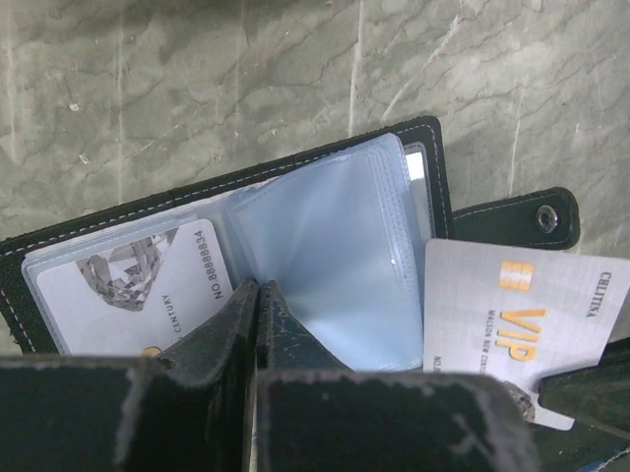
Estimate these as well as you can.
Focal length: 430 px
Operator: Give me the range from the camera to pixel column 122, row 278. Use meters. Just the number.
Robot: 0.132
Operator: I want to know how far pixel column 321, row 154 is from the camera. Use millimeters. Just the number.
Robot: 150
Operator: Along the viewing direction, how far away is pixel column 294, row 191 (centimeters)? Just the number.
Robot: 14.3
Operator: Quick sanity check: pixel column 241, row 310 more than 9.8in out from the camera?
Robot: No
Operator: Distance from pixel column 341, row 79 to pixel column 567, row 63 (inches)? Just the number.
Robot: 4.0
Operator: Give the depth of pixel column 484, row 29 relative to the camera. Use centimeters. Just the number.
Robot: 16.3
